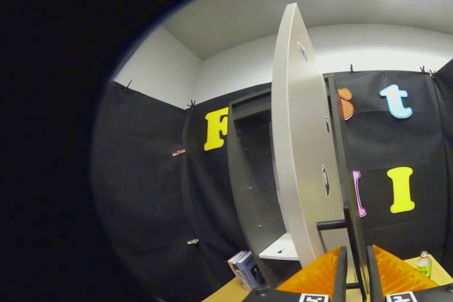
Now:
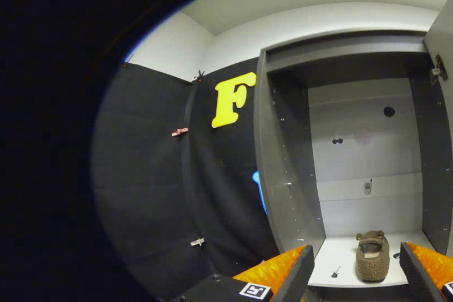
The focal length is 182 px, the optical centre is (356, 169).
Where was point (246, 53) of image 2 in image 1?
[230, 85]
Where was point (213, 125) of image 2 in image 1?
[205, 148]
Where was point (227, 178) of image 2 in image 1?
[217, 190]
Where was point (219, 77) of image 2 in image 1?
[208, 108]
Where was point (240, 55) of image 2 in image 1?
[225, 87]
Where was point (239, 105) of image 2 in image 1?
[224, 133]
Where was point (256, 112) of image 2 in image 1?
[228, 145]
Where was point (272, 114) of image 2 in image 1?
[238, 147]
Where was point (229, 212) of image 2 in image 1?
[218, 216]
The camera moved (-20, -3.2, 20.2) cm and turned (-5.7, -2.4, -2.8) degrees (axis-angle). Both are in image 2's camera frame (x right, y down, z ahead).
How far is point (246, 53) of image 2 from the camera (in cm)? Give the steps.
In image 1: (230, 85)
Lens distortion: too large to triangulate
Estimated depth ≈ 64.7 cm
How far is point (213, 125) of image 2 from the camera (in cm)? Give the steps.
In image 1: (205, 148)
Lens distortion: too large to triangulate
Estimated depth ≈ 61.9 cm
